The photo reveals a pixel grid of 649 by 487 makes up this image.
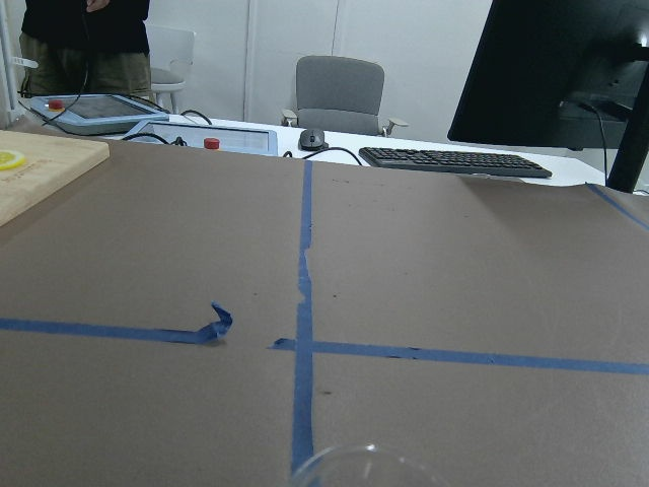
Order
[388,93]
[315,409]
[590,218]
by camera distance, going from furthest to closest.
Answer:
[388,93], [590,218], [315,409]

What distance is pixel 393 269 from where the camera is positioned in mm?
380

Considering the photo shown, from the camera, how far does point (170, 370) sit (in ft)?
0.803

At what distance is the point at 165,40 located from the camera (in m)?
2.195

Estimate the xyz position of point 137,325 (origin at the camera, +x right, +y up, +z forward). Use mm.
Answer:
(-111, -49, 275)

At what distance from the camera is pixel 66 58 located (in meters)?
1.457

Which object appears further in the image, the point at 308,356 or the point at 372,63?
the point at 372,63

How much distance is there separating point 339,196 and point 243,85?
2.076 meters

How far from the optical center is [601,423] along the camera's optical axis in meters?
0.248

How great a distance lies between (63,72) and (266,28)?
1.112m

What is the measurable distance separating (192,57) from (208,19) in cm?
21.7

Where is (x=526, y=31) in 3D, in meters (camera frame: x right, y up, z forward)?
(0.273, 0.285, 0.635)

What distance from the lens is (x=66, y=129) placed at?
0.967m

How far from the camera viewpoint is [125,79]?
1.532 m

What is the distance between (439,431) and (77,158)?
43.3 centimetres

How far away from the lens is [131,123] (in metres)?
1.031

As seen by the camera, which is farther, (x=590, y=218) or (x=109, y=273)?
(x=590, y=218)

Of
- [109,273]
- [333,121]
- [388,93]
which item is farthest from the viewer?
[388,93]

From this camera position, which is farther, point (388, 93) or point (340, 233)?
point (388, 93)

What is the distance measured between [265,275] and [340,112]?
6.763 ft

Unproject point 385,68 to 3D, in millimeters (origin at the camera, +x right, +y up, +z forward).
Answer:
(311, 897, 2427)

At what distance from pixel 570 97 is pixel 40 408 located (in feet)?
2.556

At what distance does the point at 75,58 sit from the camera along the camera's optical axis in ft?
4.785
